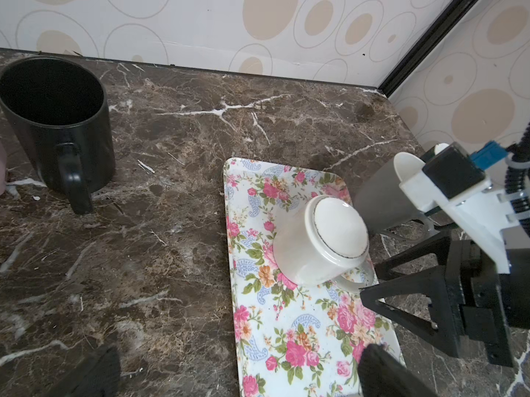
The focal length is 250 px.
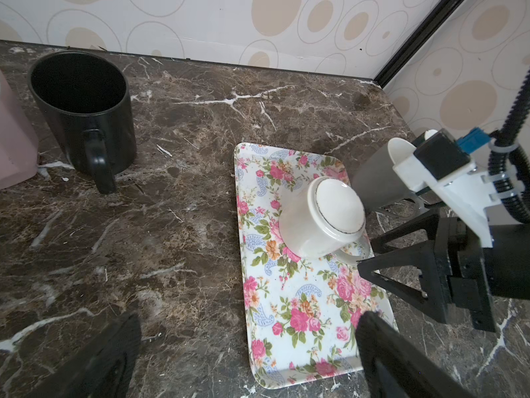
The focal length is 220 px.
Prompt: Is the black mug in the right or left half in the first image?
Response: Left.

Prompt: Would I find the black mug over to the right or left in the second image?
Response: Left.

